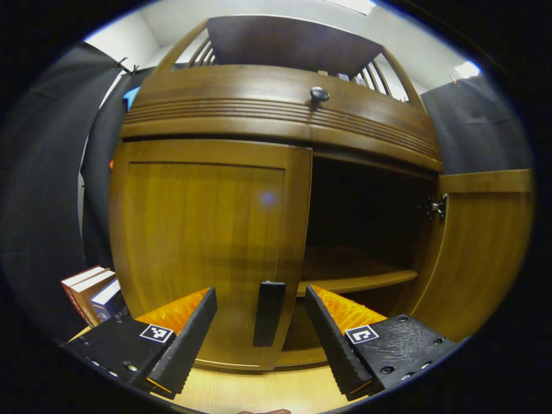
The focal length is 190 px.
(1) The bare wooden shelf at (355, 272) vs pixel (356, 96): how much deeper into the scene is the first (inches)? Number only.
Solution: 2.9
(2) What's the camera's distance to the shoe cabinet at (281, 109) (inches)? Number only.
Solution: 7.8
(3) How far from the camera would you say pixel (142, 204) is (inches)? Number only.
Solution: 7.2
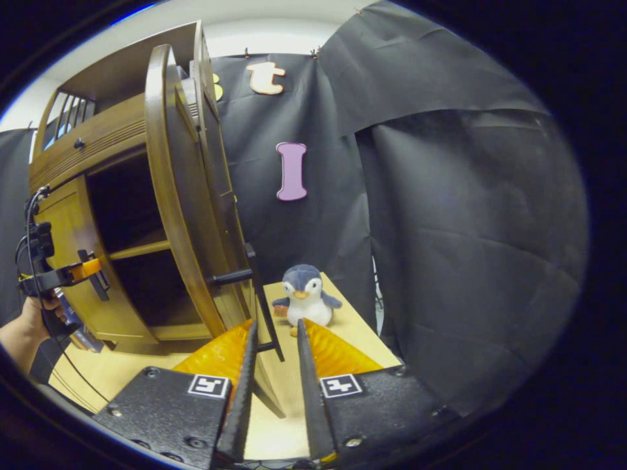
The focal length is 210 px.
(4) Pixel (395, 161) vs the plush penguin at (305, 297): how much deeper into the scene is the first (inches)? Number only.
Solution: 6.6
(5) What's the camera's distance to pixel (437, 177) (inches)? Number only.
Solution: 21.3
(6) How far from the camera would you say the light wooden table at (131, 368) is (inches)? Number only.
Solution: 11.9
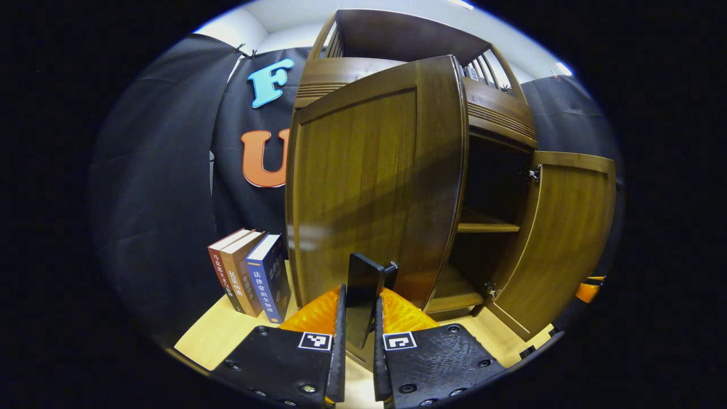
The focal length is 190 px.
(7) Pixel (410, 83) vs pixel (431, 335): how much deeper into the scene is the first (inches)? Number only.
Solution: 1.9
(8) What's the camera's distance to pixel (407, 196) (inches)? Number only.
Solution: 5.1
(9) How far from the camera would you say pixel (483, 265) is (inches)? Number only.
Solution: 18.3
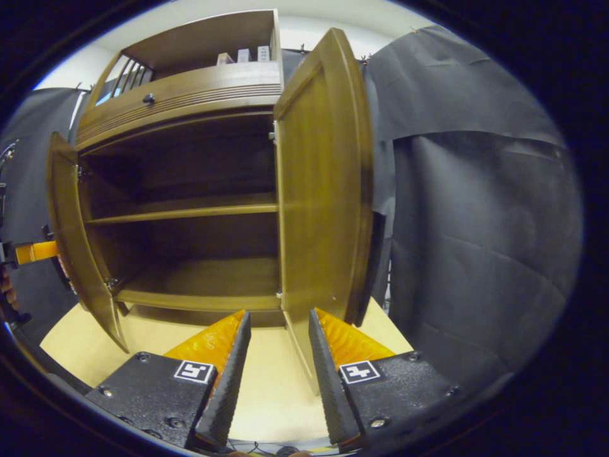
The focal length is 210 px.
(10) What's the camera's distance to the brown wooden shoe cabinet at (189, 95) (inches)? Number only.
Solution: 10.5
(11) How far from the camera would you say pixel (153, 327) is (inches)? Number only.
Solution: 16.3
